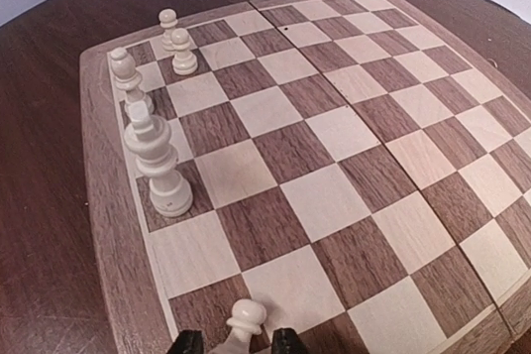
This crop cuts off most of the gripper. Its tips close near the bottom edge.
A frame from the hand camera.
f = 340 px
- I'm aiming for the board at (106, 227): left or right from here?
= left
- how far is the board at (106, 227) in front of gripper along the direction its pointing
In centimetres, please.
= 5.5
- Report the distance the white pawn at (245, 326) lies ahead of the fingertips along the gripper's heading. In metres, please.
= 0.012
